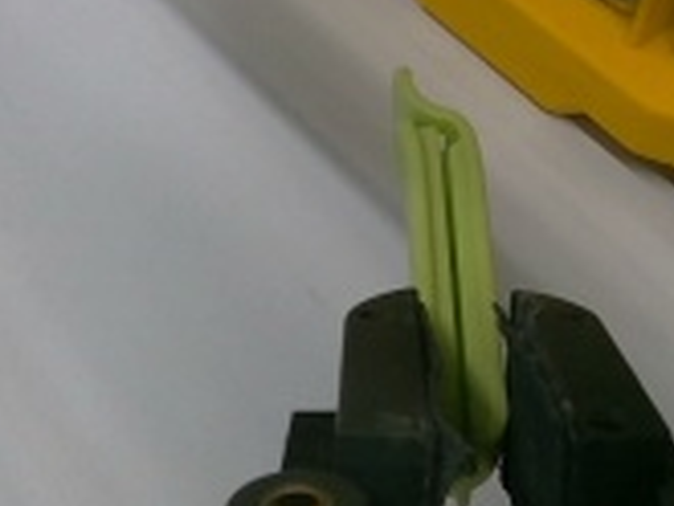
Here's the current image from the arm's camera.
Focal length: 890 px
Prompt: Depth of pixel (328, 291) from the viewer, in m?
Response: 0.188 m

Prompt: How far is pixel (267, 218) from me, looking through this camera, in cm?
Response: 20.0 cm

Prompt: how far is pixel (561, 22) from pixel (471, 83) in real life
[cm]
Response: 3.0 cm

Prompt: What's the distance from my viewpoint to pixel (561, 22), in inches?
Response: 7.7 in

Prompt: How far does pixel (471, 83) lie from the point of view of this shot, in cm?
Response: 21.9 cm

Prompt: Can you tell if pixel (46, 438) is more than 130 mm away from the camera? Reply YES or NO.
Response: YES

